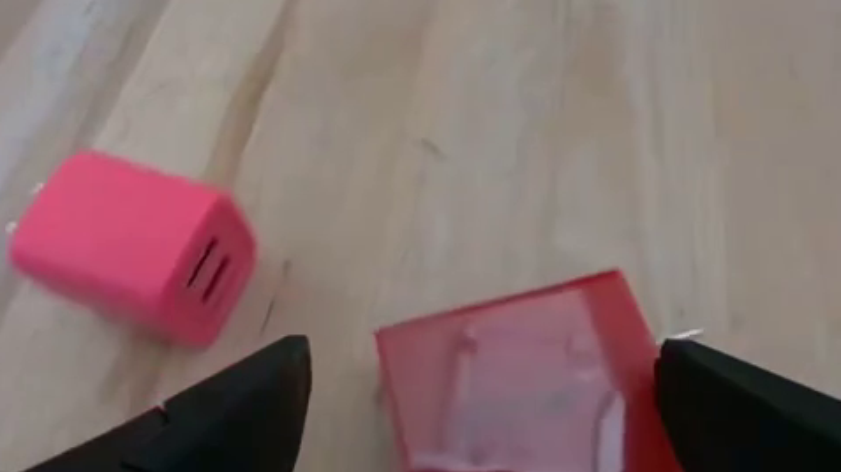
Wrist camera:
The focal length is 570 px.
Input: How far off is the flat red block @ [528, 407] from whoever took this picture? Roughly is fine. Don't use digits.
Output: one hundred six millimetres
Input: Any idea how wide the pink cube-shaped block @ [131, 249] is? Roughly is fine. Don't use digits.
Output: thirty-two millimetres
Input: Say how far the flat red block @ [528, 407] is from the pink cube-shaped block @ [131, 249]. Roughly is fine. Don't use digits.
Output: eighty-six millimetres
